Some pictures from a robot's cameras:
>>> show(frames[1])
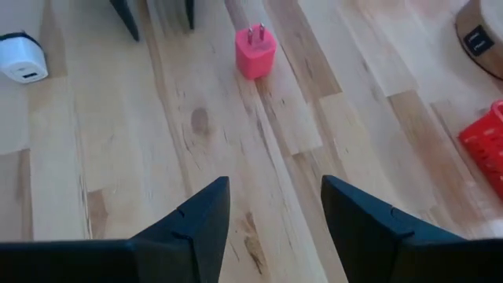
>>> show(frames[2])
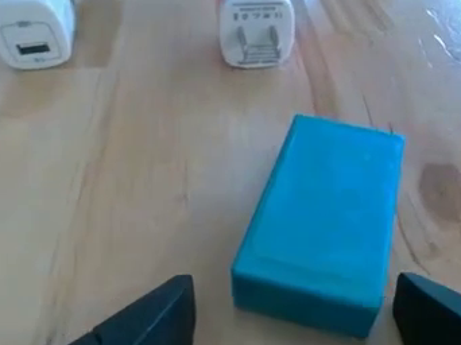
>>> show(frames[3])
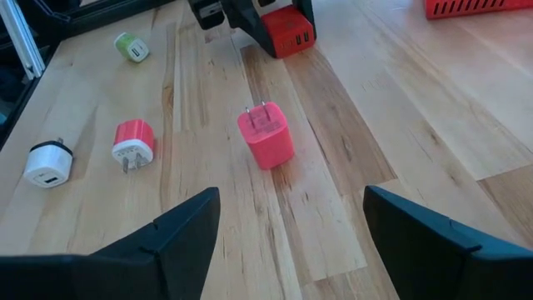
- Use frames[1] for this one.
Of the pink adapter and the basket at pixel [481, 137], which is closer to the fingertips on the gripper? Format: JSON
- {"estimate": "pink adapter"}
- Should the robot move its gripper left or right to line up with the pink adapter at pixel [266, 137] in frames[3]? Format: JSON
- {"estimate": "left"}
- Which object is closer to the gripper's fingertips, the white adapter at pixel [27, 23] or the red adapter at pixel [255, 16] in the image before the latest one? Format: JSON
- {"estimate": "red adapter"}
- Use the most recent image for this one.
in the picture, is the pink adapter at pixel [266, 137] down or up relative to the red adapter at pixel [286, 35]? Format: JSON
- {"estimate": "down"}
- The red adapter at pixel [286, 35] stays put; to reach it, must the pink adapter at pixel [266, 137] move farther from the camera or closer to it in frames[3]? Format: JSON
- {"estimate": "farther"}
